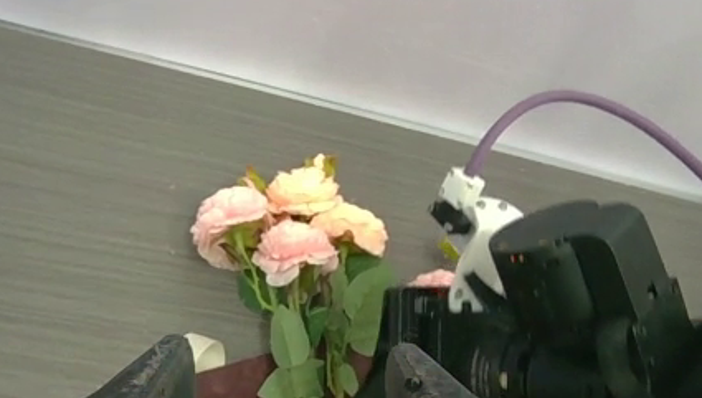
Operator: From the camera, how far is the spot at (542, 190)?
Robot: Close to 844 mm.
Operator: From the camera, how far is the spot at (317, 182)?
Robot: Close to 658 mm.
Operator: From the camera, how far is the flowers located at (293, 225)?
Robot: Close to 605 mm.
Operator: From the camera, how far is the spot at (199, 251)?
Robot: Close to 628 mm.
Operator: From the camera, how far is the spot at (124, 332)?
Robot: Close to 557 mm.
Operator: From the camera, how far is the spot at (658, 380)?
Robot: Close to 325 mm.
